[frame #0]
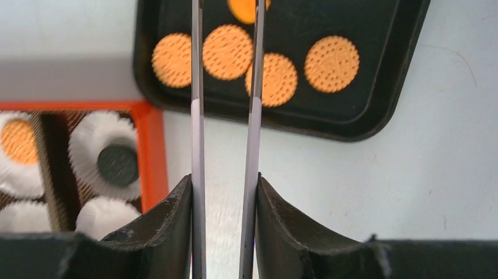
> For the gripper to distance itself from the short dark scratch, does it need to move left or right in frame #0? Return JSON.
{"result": "left"}
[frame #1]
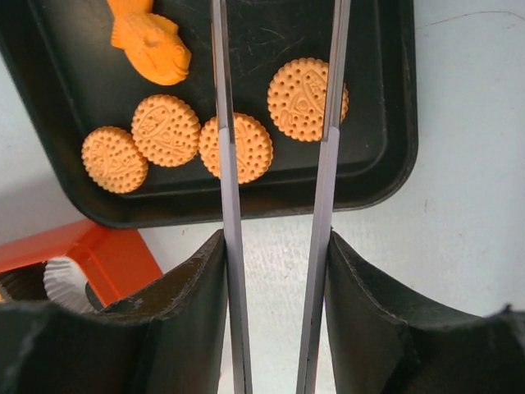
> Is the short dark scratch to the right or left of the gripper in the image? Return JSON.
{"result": "right"}
